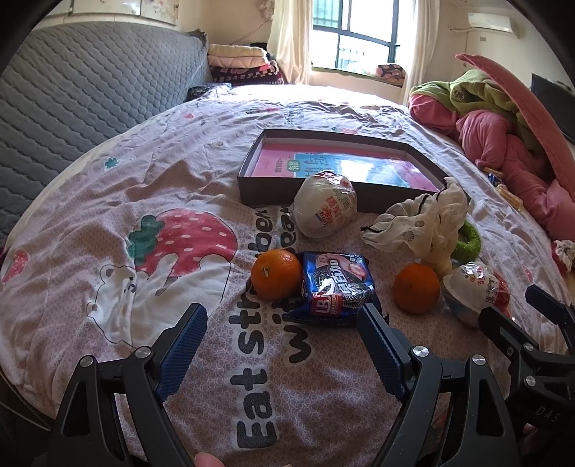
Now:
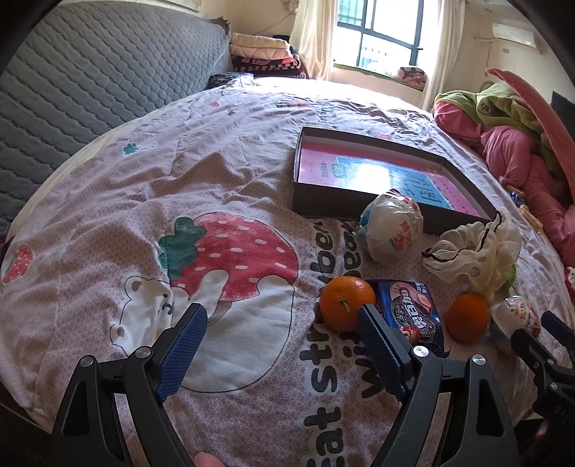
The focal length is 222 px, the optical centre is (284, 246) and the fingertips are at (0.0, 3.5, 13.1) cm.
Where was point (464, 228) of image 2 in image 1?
[410, 201]
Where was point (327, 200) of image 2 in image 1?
[270, 190]
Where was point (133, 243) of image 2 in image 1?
[108, 238]
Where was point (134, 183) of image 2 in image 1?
[113, 192]
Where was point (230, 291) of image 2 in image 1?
[177, 269]
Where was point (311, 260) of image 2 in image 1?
[249, 241]
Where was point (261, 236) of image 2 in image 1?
[207, 224]
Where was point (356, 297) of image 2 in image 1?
[279, 266]
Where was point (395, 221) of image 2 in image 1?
[321, 197]
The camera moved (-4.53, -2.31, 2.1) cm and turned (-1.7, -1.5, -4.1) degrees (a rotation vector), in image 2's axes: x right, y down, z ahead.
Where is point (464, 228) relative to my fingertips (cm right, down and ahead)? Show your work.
Match in image 1: (410, 201)
Lens distortion: too large to triangulate
Estimated depth: about 16.4 cm
Right of the camera: about 17.6 cm
Down from the camera: about -1.8 cm
Offset = (right, down, depth) - fingertips = (17.6, -1.8, 16.4) - (0.0, 3.5, 13.1) = (17.6, -5.3, 3.3) cm
Between the fingers? no
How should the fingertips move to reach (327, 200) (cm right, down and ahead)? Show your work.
Match in image 1: (270, 190)
Lens distortion: small
With the camera's turn undone = (270, 190) rotated by (1.7, 1.5, 4.1) degrees = (280, 182)
Parallax in x = 280 - 327 = -47 px
Pixels from centre = 280 - 284 = -4 px
Depth = (focal length * move right - pixels from centre * move ahead) / parallax = (222 * (-4.53) - (-4) * 2.1) / (-47) = (-1005.66 - (-8.4)) / (-47) = -997.26 / (-47) = 21.2 cm
Right of the camera = (x - centre x) * depth / focal length = (327 - 284) * 21.2 / 222 = 4.1 cm
Down from the camera = (y - centre y) * depth / focal length = (200 - 246) * 21.2 / 222 = -4.4 cm
Offset = (right, down, depth) - fingertips = (4.1, -4.4, 21.2) - (0.0, 3.5, 13.1) = (4.1, -7.9, 8.1) cm
Between the fingers? no
